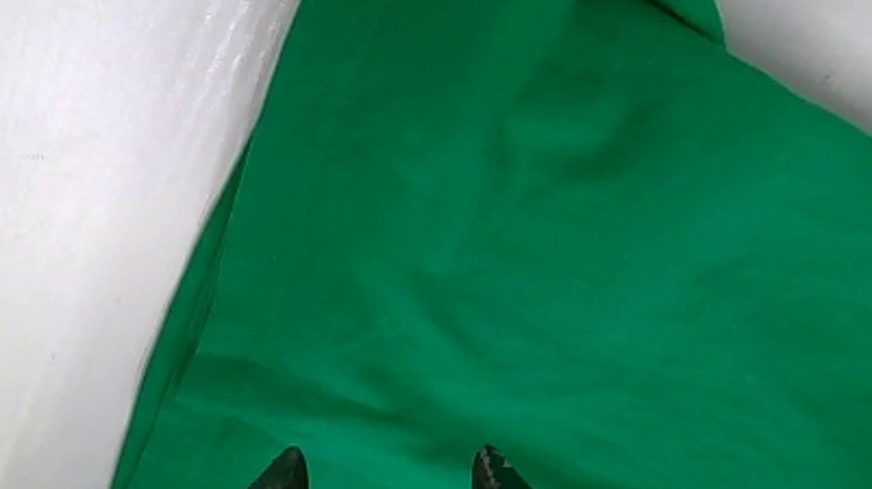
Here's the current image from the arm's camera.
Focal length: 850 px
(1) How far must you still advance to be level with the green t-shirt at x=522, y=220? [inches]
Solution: 4 in.
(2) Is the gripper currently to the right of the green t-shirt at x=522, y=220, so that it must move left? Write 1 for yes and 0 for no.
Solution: 0
